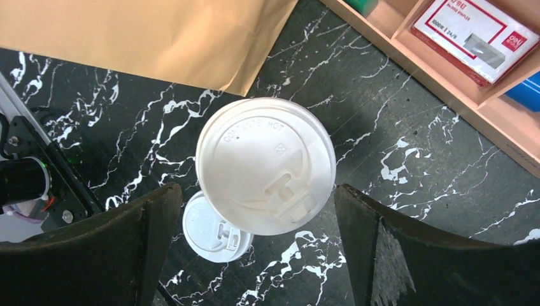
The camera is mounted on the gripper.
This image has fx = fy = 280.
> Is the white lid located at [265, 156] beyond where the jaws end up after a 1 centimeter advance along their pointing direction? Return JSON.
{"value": true}
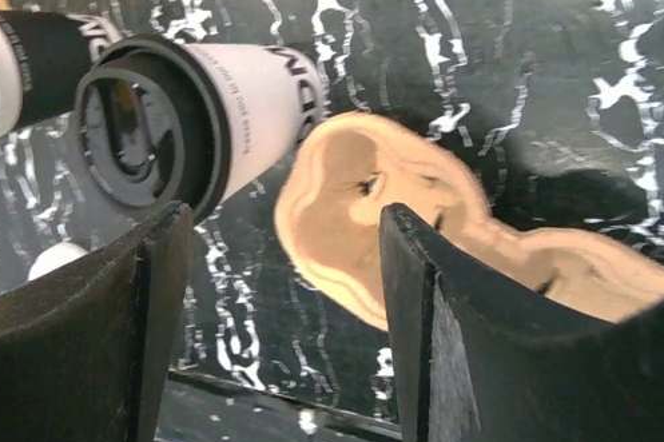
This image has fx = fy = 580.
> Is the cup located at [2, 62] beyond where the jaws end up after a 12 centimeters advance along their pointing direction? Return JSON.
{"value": true}
